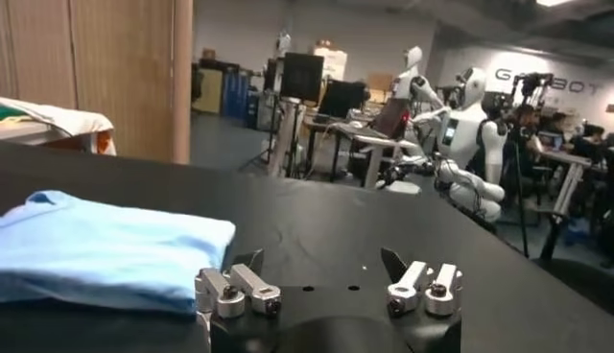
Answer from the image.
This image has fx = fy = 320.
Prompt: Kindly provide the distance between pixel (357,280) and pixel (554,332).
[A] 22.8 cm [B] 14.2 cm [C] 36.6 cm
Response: A

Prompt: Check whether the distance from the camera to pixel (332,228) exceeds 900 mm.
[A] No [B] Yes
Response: A

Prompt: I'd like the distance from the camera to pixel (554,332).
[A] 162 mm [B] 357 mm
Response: B

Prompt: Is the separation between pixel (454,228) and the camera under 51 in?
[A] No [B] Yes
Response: B

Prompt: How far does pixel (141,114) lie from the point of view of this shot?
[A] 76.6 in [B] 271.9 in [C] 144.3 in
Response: A

